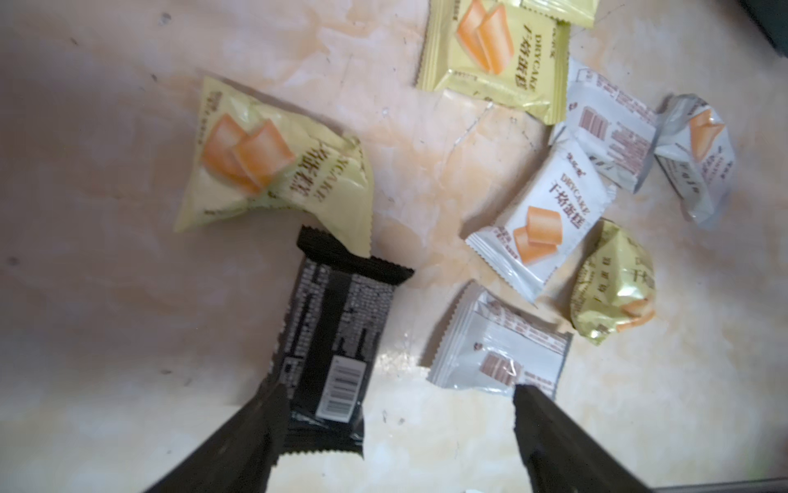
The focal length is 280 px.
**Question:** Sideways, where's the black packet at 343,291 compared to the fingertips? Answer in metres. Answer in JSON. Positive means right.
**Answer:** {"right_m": -0.023}

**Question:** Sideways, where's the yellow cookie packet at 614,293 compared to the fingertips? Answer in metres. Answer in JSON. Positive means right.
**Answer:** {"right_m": 0.126}

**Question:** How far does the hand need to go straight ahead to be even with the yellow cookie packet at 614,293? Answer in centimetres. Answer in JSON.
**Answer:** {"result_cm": 6.9}

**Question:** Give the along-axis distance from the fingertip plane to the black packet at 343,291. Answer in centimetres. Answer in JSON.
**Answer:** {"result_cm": 3.5}

